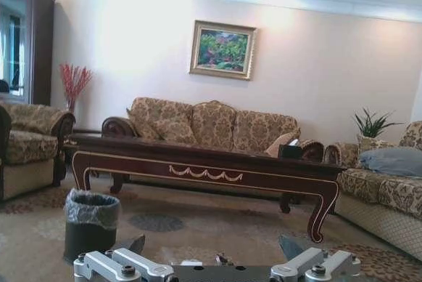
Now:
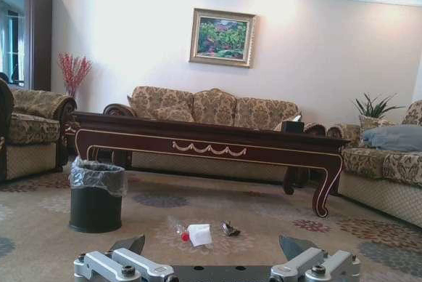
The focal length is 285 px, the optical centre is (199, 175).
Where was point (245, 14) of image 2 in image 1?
[246, 27]
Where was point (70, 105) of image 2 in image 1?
[69, 119]
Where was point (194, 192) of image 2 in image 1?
[191, 212]
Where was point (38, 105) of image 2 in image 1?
[36, 121]
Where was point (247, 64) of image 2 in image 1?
[247, 76]
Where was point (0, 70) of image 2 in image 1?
[0, 78]
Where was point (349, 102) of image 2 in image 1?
[349, 117]
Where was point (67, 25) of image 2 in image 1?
[68, 34]
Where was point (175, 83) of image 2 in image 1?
[175, 94]
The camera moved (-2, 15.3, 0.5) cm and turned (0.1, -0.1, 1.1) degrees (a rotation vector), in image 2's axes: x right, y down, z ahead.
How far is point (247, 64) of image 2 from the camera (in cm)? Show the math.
Match in image 1: (247, 76)
Lens distortion: small
Without the rotation = (247, 76) rotated by (-0.1, 0.1, -1.1) degrees = (246, 76)
Parallax in y = 76 - 64 = 12 px
Pixels from centre = 76 - 175 = -99 px
Depth = (focal length × move down - pixels from centre × move ahead) / parallax = (285 × 15.3 - (-99) × 0.5) / 12 = (4360.5 - (-49.5)) / 12 = 4410 / 12 = 367.5 cm
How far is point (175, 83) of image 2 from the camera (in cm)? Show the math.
Match in image 1: (175, 94)
Lens distortion: small
Without the rotation = (175, 94) rotated by (-0.1, 0.1, -1.1) degrees = (174, 95)
Parallax in y = 95 - 83 = 12 px
Pixels from centre = 95 - 175 = -80 px
Depth = (focal length × move down - pixels from centre × move ahead) / parallax = (285 × 15.3 - (-80) × 0.5) / 12 = (4360.5 - (-40)) / 12 = 4400.5 / 12 = 366.7 cm
